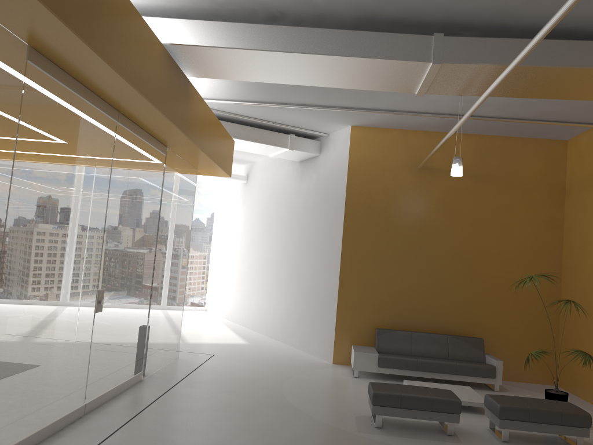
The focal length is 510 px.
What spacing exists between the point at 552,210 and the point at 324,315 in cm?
468

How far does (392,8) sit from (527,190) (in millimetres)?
5597

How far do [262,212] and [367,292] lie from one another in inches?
185

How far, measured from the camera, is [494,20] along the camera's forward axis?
5.41 metres

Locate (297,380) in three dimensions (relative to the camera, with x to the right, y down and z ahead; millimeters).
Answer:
(22, 2432, 7916)

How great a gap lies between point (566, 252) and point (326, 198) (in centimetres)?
453

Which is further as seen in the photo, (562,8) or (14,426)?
(14,426)

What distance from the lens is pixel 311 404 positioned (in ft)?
21.7

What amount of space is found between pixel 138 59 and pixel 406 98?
457cm

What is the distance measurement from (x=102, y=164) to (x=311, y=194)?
607cm

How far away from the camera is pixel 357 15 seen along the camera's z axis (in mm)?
5559

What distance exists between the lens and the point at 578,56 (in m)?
5.33

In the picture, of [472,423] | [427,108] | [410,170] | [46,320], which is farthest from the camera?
[410,170]

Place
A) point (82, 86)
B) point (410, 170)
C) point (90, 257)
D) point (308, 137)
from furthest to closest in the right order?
point (308, 137) > point (410, 170) > point (90, 257) > point (82, 86)

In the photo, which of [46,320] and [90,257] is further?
[90,257]

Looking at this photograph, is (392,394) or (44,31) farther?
(392,394)

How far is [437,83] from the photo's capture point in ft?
19.7

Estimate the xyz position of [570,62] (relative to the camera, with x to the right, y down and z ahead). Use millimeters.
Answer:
(2839, -1661, 5328)

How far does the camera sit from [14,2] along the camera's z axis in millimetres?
3273

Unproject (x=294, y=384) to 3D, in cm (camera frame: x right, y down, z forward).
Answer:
(-3, 240, 763)

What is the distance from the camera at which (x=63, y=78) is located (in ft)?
14.8

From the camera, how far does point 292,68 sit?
5.96 m

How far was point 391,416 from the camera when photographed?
5.83 m
